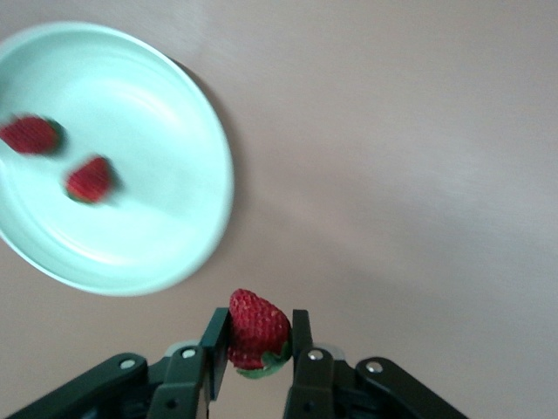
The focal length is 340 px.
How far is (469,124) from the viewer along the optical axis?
9.92 inches

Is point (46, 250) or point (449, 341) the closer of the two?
point (46, 250)

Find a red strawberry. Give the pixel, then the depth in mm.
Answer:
(256,325), 142 mm

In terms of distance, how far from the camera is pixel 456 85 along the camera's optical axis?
0.802 ft

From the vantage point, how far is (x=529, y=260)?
0.927 feet

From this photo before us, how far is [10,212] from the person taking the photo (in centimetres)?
27.0

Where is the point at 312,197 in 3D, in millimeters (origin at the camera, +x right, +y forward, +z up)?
(25, 273, 13)

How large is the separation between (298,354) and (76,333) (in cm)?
29.1

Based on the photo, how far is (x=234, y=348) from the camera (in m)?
0.144

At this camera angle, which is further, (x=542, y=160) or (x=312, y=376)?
(x=542, y=160)

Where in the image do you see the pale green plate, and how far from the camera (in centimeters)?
[187, 105], 24.5 centimeters

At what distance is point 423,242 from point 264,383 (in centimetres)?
20.3

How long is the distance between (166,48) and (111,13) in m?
0.044

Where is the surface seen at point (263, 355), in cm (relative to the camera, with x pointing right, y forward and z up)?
(-0.7, 13.9, -5.9)

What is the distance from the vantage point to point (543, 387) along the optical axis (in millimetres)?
320

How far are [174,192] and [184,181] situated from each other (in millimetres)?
13

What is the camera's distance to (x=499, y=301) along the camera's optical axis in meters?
0.295

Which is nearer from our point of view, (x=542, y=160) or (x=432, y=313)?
(x=542, y=160)

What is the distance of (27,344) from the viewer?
32.7 cm
